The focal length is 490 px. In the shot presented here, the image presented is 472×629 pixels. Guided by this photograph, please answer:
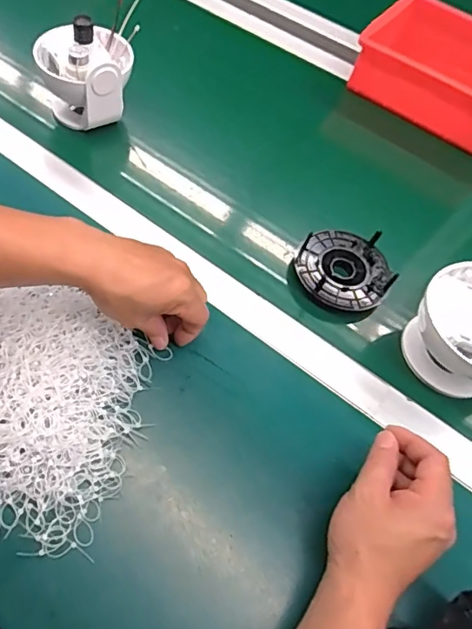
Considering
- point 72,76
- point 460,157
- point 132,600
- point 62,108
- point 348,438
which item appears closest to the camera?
point 132,600

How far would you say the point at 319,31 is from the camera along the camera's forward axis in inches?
32.38

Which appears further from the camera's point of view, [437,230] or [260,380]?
[437,230]

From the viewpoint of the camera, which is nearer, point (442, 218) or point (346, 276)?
point (346, 276)

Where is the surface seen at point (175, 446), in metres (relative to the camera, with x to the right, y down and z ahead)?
(-0.057, 0.119, 0.432)

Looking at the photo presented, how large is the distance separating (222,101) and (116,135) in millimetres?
294

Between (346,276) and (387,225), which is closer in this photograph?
(346,276)

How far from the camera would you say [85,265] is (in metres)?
0.367

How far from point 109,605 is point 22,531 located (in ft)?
0.285

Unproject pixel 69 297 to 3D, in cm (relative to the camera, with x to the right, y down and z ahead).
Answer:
(-16.0, -1.6, 44.6)

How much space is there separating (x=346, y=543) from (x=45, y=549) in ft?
0.742

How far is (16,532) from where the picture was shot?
1.184 feet

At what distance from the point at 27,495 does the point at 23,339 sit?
0.133 meters

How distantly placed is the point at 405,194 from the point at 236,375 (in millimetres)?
498

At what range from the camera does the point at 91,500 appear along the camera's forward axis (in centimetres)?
38.6

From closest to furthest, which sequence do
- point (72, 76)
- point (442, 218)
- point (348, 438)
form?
point (348, 438)
point (72, 76)
point (442, 218)

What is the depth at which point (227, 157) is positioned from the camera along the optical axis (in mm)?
918

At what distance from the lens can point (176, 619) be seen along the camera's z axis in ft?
1.205

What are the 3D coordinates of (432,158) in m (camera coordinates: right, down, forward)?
(0.272, -0.222, 0.759)

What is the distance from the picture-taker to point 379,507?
14.67 inches

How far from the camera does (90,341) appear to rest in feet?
1.419

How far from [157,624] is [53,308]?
0.898 ft

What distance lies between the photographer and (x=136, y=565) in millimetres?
379
